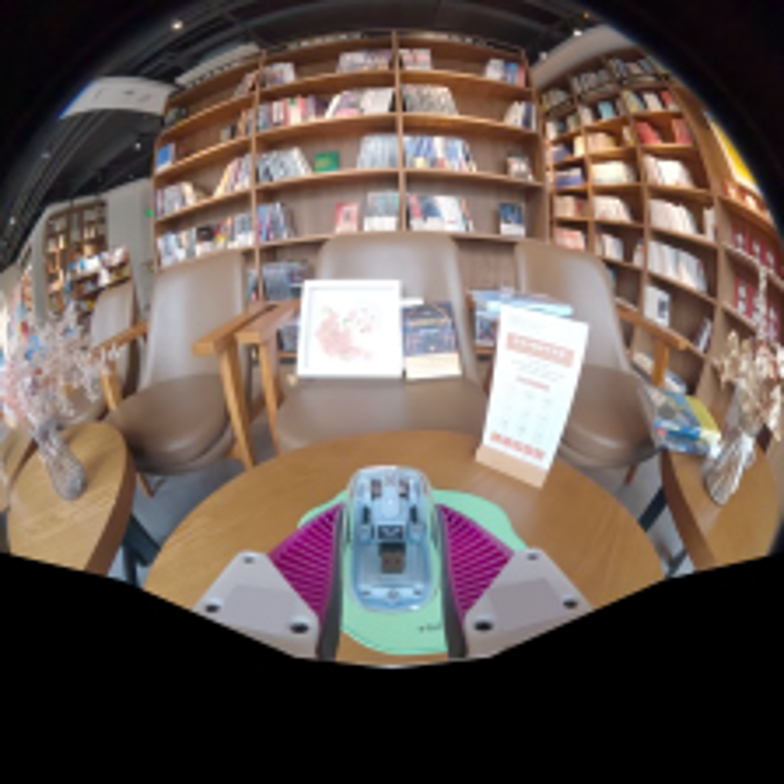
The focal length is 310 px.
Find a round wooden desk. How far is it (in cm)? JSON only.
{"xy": [246, 502], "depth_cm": 34.6}
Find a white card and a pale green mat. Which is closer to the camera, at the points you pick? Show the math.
White card: pixel (351, 327), depth ≈ 86.1 cm
Pale green mat: pixel (414, 635), depth ≈ 20.5 cm
Comparison: 20.5 < 86.1
Closer to the camera: pale green mat
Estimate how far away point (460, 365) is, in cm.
85.3
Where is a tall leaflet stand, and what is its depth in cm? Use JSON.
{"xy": [530, 386], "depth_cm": 33.6}
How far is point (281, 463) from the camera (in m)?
0.414
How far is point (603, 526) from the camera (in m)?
0.284
